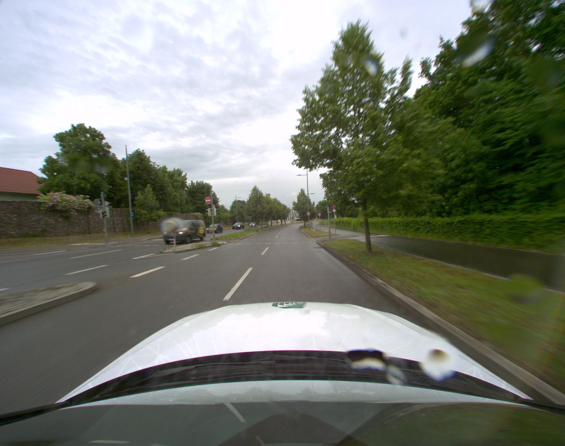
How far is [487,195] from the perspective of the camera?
40.8ft

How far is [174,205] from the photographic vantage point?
146ft

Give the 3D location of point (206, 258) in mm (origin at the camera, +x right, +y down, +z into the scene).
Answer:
(-3595, 1636, 9505)

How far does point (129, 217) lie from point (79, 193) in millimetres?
6841

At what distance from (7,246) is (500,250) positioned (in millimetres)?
28104

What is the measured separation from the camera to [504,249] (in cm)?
789

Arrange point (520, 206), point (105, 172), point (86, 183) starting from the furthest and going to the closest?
point (105, 172) > point (86, 183) > point (520, 206)

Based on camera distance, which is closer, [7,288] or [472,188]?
[7,288]

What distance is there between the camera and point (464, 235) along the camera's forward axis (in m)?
10.2

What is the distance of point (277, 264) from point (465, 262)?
5.74 metres

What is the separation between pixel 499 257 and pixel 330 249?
6036 mm

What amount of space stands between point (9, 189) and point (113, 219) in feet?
46.5

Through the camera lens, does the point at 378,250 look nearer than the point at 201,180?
Yes

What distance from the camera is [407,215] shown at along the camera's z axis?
18.0 metres

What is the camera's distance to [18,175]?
2929 centimetres

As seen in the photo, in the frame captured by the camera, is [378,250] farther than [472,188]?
No

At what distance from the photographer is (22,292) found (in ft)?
15.5

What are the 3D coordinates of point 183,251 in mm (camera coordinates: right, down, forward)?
(-5792, 1674, 11912)

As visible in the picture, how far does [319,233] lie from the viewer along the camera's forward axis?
23.5 m

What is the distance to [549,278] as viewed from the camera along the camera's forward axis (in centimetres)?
440

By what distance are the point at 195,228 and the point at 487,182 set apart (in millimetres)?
20303

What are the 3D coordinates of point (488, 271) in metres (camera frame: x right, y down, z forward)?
(4.90, 1.20, 5.13)

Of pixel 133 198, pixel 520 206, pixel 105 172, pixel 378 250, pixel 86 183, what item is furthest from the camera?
pixel 133 198
